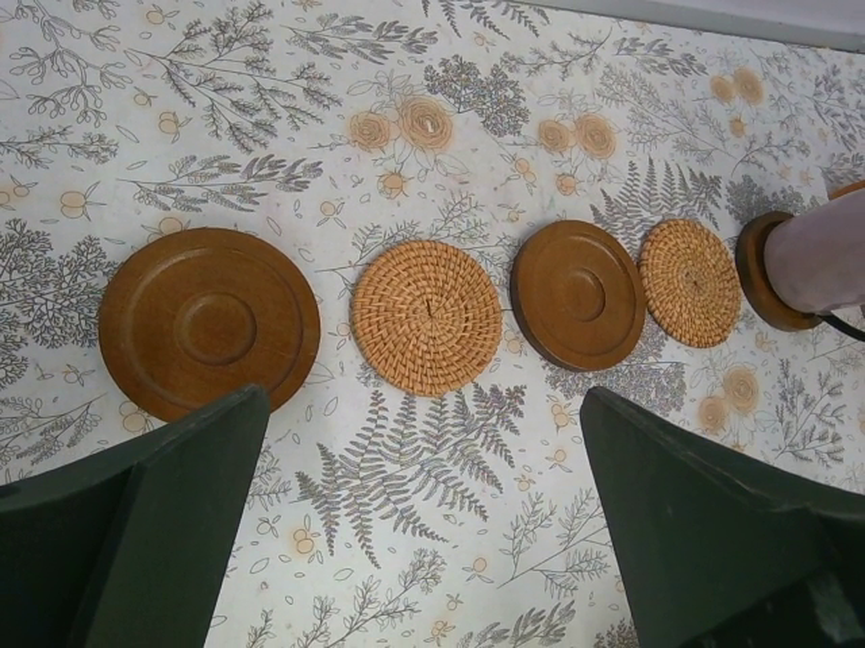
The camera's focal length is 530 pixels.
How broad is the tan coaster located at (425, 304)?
approx. 9.5 centimeters
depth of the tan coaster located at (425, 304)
approx. 32.8 centimeters
